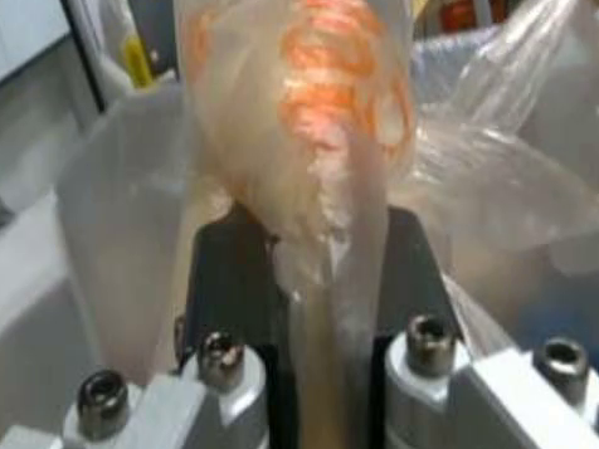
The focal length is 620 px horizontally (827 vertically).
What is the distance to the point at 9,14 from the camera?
2427 mm

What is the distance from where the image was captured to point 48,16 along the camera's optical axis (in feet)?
8.506

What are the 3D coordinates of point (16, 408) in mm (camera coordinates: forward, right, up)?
(301, -141, -69)

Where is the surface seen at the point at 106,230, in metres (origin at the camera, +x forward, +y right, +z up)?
(0.343, -0.110, -0.003)

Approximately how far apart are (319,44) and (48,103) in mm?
2835

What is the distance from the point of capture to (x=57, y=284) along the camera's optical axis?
0.314 metres

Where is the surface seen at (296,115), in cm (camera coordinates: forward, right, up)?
(12.0, -0.1, 1.6)

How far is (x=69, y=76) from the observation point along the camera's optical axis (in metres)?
2.793

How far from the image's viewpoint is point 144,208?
0.357 metres

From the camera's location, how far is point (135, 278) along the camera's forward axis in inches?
13.98

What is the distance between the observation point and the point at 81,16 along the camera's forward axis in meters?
2.683

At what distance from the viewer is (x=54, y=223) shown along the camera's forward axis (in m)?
0.316

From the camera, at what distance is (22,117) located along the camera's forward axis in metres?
2.579
